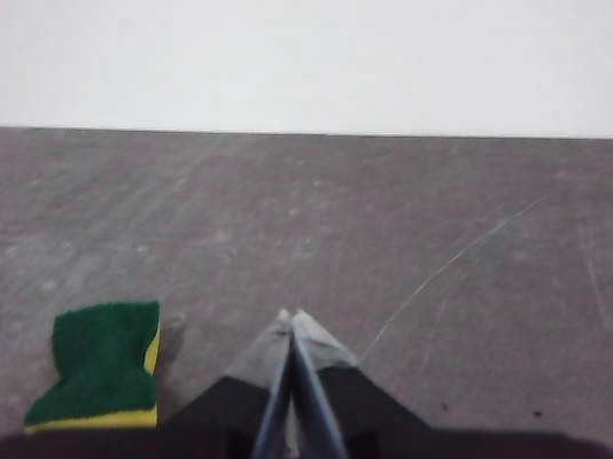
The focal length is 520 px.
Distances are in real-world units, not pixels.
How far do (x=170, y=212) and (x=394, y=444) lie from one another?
52.8 centimetres

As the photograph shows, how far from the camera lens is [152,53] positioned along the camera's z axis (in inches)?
30.94

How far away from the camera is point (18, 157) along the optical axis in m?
0.724

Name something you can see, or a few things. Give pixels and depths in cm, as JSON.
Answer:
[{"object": "cloth", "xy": [103, 365], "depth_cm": 30.0}]

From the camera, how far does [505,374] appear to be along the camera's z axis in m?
0.340

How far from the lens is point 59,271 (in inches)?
17.94

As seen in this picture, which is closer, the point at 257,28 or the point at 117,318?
the point at 117,318

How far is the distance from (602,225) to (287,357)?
50.0cm

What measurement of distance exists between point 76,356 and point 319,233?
26.2cm

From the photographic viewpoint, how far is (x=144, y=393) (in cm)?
28.1

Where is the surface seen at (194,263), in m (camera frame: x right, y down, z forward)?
(-0.101, 0.031, 0.466)

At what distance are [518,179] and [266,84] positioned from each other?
1.267 feet

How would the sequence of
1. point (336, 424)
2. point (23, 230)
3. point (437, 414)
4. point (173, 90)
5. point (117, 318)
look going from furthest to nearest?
point (173, 90) > point (23, 230) > point (117, 318) > point (437, 414) > point (336, 424)

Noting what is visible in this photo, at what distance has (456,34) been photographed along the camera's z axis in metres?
0.720

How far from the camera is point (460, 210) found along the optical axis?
0.554 meters

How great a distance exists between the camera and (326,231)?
51.7 centimetres

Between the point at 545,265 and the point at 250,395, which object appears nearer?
the point at 250,395

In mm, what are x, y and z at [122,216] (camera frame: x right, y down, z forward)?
(-198, -14, 551)
